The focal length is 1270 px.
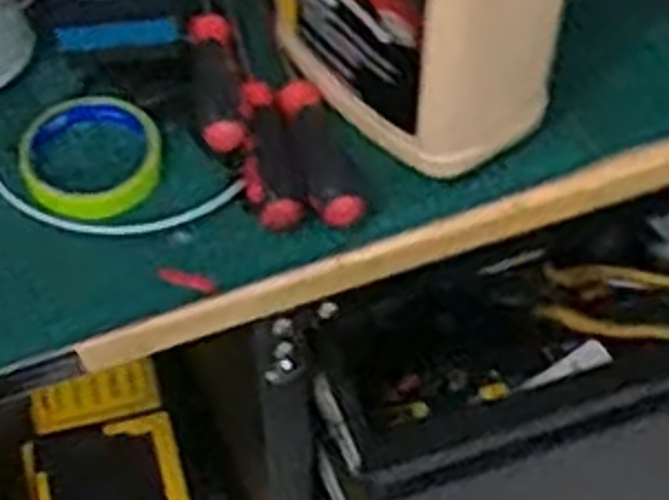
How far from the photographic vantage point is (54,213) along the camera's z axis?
30.66 inches

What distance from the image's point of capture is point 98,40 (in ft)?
2.657

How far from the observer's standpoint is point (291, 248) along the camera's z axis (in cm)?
74.8

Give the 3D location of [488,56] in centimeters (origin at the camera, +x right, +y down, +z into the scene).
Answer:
(8.4, -10.6, 70.7)

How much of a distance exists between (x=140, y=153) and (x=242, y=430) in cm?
48.3

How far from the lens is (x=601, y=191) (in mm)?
785

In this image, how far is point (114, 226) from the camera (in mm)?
768

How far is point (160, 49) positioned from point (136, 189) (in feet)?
0.344

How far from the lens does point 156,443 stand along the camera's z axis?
4.241ft

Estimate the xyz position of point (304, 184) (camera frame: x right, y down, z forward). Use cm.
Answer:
(-1.8, -3.8, 75.0)

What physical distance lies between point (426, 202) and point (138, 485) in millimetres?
630

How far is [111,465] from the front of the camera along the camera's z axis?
1.285 metres

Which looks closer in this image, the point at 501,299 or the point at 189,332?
the point at 189,332

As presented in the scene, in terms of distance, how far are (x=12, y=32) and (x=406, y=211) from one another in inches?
11.14

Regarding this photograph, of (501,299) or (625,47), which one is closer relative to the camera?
(625,47)

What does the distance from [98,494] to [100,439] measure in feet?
0.192

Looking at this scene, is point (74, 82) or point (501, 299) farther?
point (501, 299)

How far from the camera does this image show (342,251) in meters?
0.750

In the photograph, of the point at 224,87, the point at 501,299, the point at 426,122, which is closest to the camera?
the point at 426,122

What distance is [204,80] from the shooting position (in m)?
0.815

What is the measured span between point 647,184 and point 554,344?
0.228 meters

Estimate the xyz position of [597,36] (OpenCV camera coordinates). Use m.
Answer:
(0.166, -0.136, 0.826)

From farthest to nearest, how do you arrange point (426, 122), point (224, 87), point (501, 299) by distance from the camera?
point (501, 299) → point (224, 87) → point (426, 122)
